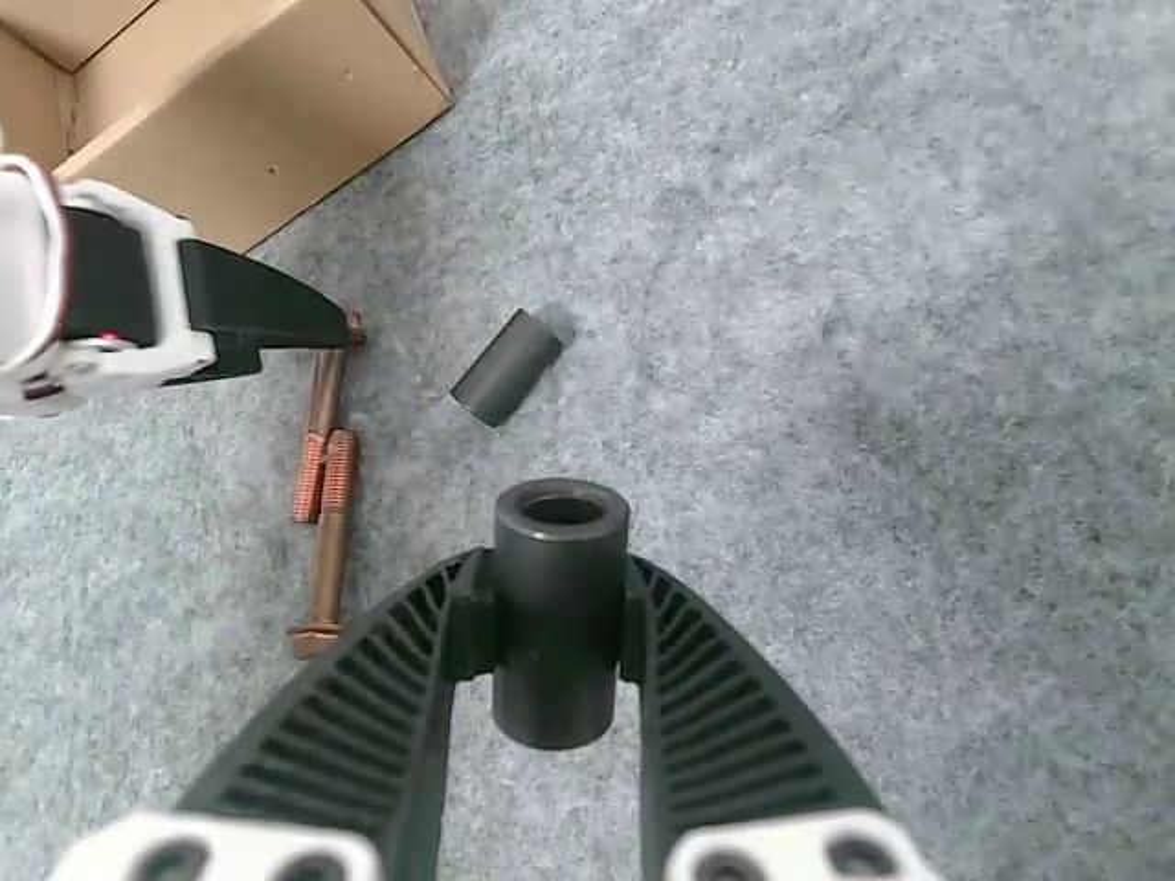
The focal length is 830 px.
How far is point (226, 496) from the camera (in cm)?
29.6
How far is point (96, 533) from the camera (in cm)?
31.7
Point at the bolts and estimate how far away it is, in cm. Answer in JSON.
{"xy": [327, 481], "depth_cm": 26.8}
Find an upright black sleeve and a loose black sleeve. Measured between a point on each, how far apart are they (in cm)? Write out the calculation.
Upright black sleeve: pixel (560, 634), depth ≈ 11.6 cm
Loose black sleeve: pixel (505, 368), depth ≈ 24.8 cm
Gap across the image ≈ 5.4 cm
Depth gap = 24.8 - 11.6 = 13.2 cm
Distance = √(gap across the image² + depth gap²) = √(5.4² + 13.2²) = 14.3 cm
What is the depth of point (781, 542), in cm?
21.6
